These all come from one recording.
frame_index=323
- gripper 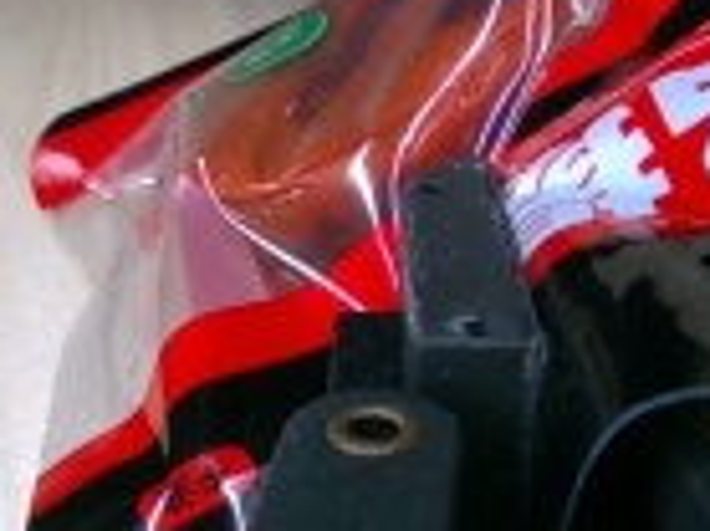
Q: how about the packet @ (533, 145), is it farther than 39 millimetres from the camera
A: yes
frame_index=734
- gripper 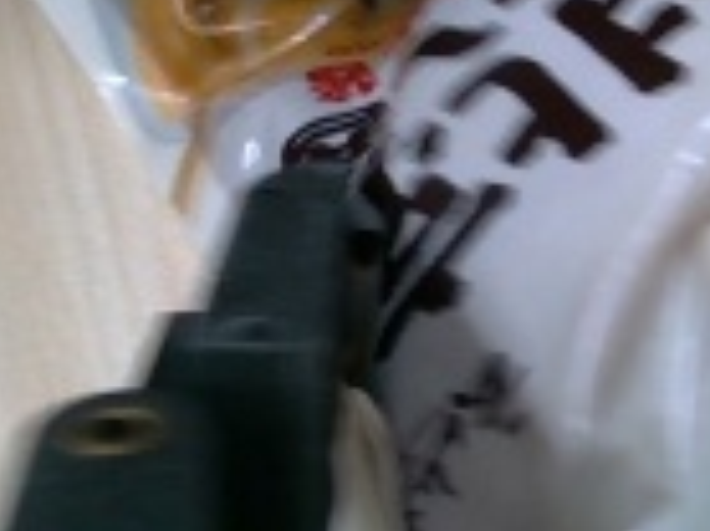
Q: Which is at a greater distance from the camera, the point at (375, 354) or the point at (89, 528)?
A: Of the two, the point at (375, 354) and the point at (89, 528), the farther is the point at (375, 354).
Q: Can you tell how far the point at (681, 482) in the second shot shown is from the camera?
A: The point at (681, 482) in the second shot shown appears at a camera distance of 68 millimetres.
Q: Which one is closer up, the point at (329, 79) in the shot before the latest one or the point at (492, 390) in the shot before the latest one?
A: Between the point at (329, 79) in the shot before the latest one and the point at (492, 390) in the shot before the latest one, the one closer to the camera is the point at (492, 390) in the shot before the latest one.
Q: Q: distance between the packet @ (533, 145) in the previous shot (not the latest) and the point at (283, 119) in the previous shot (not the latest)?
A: The Euclidean distance from the packet @ (533, 145) in the previous shot (not the latest) to the point at (283, 119) in the previous shot (not the latest) measures 42 millimetres.
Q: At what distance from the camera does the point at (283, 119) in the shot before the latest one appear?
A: The point at (283, 119) in the shot before the latest one appears at a camera distance of 129 millimetres.
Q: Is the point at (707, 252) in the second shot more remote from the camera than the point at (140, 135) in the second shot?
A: no
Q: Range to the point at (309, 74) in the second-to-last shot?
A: Looking through the camera, the point at (309, 74) in the second-to-last shot is about 136 millimetres away.
